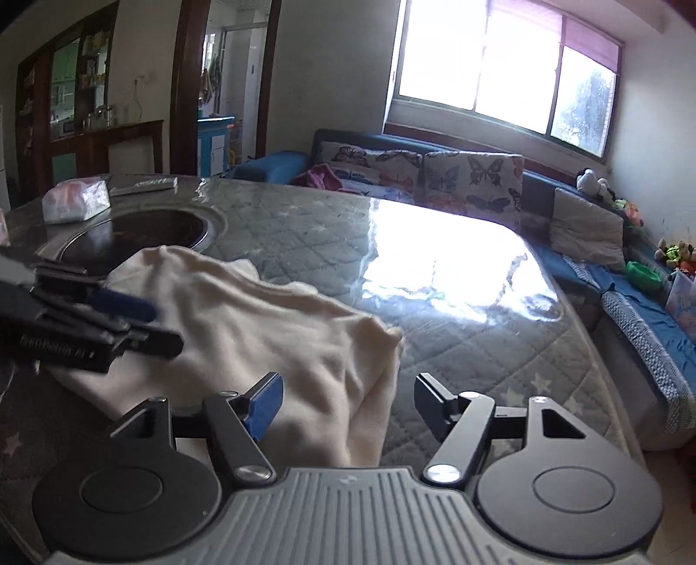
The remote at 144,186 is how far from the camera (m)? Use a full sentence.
From the viewpoint of this photo, the remote at 144,186 is 0.554 m away.
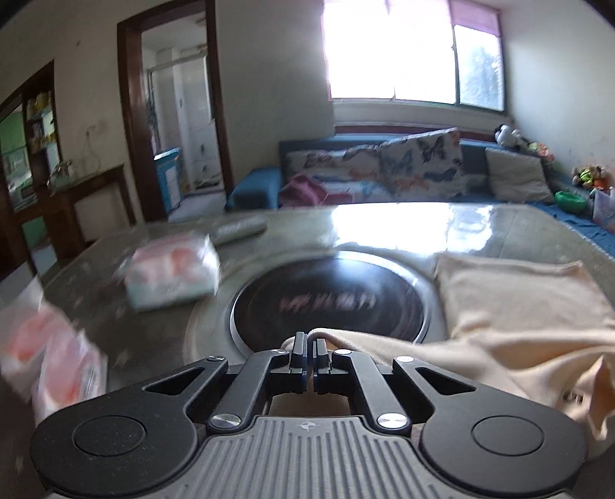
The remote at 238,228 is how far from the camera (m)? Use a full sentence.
From the viewpoint of this photo, the remote at 238,228 is 0.511 m away.
